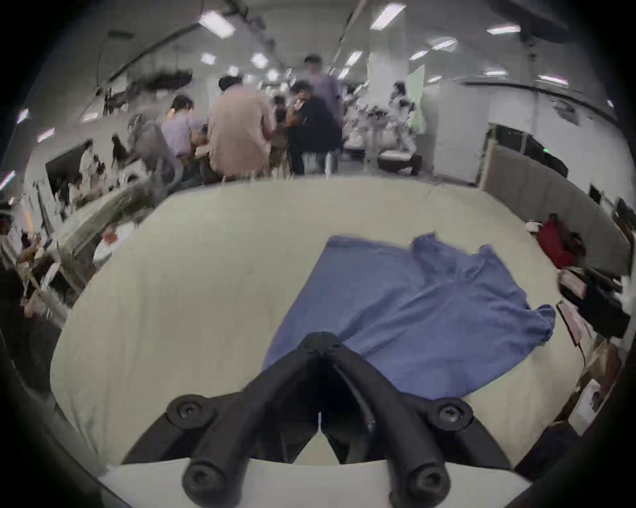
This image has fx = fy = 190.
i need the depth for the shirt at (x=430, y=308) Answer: roughly 29.2 centimetres
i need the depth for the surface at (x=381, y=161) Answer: roughly 265.5 centimetres
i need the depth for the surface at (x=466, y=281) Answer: roughly 32.3 centimetres
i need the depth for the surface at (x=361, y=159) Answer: roughly 333.3 centimetres
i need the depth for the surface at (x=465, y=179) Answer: roughly 252.5 centimetres
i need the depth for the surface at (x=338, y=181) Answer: roughly 82.8 centimetres
